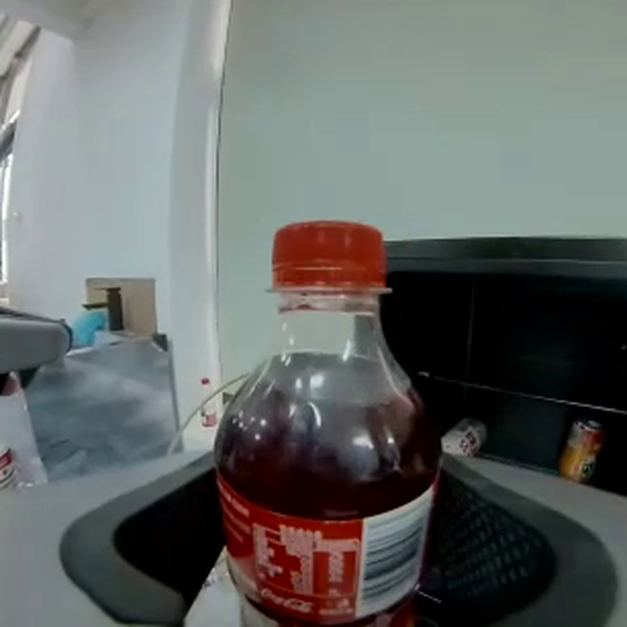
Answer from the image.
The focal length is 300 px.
Could you figure out which of the red cap and the orange can is farther away? Tell me briefly.
the orange can

How wide does the hand have to open to take the red cap? Tell me briefly.
0.019 meters wide.

Can u tell how long the red cap is
Tell me briefly.
I'd say 0.034 meters.

